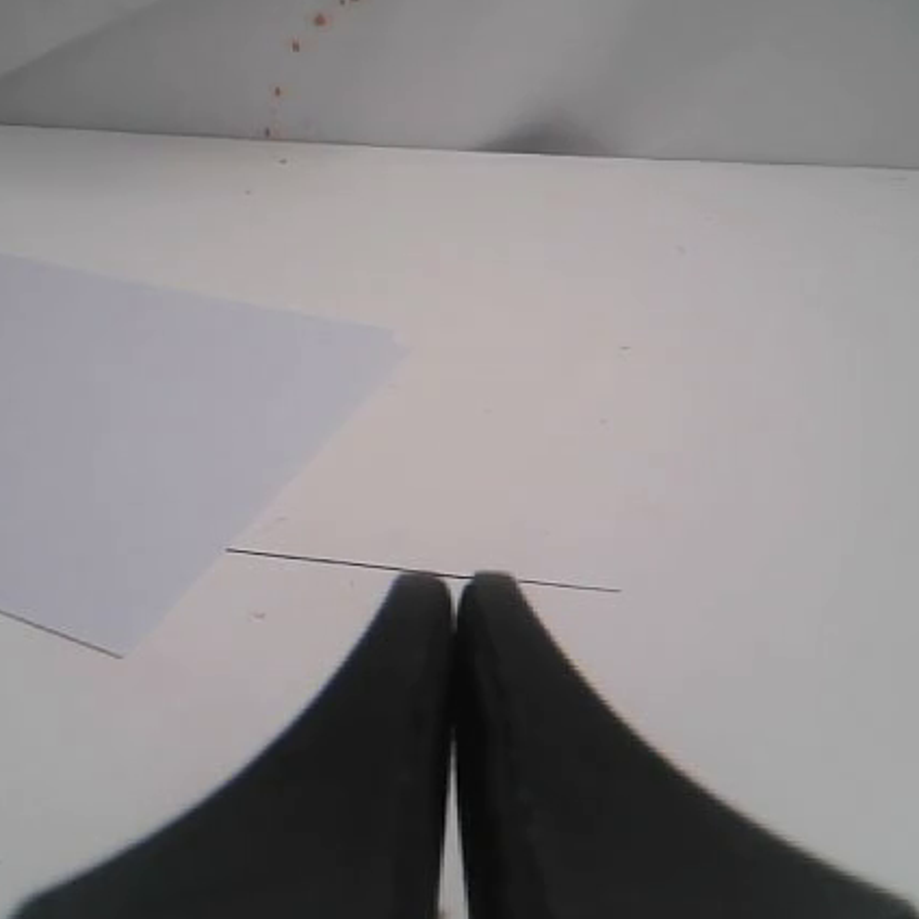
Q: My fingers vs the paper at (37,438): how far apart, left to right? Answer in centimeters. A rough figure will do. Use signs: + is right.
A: -16
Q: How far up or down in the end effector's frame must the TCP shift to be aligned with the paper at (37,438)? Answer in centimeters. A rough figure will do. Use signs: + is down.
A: 9
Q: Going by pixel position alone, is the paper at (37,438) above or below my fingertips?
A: above
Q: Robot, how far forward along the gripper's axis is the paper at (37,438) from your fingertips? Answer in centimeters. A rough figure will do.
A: 31
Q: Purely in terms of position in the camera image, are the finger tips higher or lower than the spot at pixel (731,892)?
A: higher
